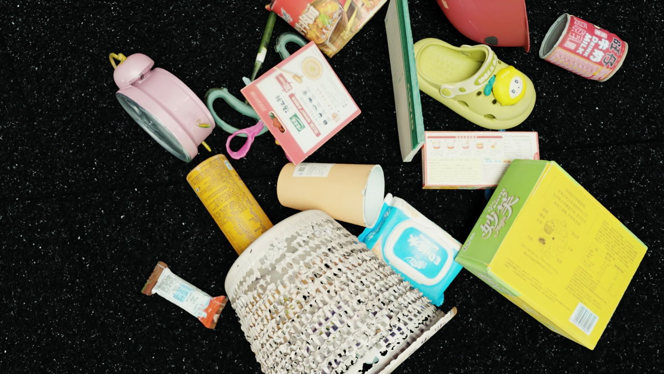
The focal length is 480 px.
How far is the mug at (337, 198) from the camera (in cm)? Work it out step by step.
Opposite edges: (277, 193), (384, 196)
Actual size ~ 13.6 cm
Size in pixels = sqrt((384 - 277)**2 + (196 - 193)**2) = 107 px
Distance = focal length * actual size / size in pixels = 480 * 13.6 / 107 = 61.0 cm
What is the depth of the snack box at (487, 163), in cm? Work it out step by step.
Opposite edges: (421, 158), (539, 158)
Actual size ~ 16.1 cm
Size in pixels = 539 - 421 = 118 px
Distance = focal length * actual size / size in pixels = 480 * 16.1 / 118 = 65.5 cm
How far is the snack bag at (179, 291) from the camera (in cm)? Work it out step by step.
Opposite edges: (149, 276), (220, 314)
Actual size ~ 10.3 cm
Size in pixels = sqrt((220 - 149)**2 + (314 - 276)**2) = 81 px
Distance = focal length * actual size / size in pixels = 480 * 10.3 / 81 = 61.0 cm
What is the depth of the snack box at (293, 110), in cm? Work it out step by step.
Opposite edges: (276, 65), (328, 139)
Actual size ~ 11.6 cm
Size in pixels = sqrt((328 - 276)**2 + (139 - 65)**2) = 90 px
Distance = focal length * actual size / size in pixels = 480 * 11.6 / 90 = 61.9 cm
